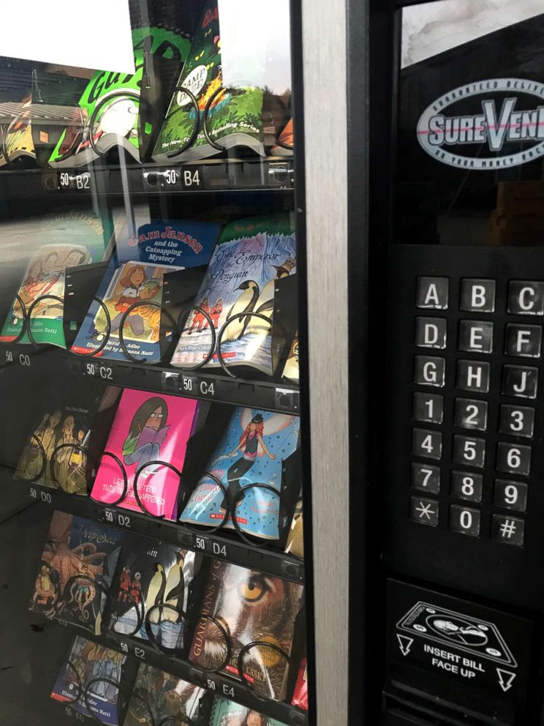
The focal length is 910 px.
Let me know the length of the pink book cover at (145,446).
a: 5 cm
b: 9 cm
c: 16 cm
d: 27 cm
c
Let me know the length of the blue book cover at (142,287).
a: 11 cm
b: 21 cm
b
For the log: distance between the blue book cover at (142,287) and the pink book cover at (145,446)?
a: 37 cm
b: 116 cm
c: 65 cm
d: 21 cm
d
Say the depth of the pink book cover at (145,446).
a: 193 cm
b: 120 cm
b
